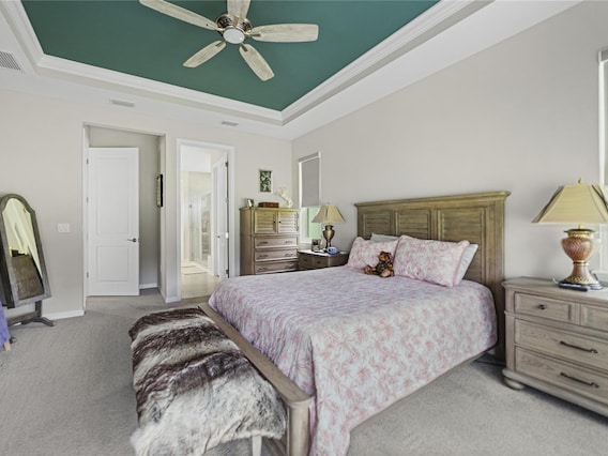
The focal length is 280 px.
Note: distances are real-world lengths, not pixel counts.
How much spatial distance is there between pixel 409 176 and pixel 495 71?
1.23 m

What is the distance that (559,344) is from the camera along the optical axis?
6.45 feet

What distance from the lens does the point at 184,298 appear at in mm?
4520

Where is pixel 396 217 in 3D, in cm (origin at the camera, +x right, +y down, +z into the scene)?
(112, -13, 347)

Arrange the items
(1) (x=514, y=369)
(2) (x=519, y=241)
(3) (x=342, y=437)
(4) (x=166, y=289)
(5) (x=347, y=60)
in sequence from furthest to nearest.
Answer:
1. (4) (x=166, y=289)
2. (5) (x=347, y=60)
3. (2) (x=519, y=241)
4. (1) (x=514, y=369)
5. (3) (x=342, y=437)

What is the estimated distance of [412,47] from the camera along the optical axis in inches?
106

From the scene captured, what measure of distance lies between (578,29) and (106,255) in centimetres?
634

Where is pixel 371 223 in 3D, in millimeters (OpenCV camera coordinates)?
(900, -68, 3797)

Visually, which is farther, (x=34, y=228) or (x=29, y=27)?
(x=34, y=228)

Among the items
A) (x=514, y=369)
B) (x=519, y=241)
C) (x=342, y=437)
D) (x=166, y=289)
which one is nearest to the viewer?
(x=342, y=437)

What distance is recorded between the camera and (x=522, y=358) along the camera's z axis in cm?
213

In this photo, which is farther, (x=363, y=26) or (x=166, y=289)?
(x=166, y=289)

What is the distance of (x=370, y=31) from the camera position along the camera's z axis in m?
2.73

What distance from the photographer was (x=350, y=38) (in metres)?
2.82

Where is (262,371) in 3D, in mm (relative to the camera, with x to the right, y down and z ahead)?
(-228, 781, 1506)

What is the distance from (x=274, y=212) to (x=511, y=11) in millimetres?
3521

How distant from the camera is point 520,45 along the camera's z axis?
8.32 ft

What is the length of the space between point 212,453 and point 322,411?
71 centimetres

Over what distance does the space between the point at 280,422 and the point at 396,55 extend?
3237 mm

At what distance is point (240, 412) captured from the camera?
126 cm

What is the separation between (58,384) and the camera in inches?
80.6

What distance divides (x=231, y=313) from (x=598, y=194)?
8.83 ft
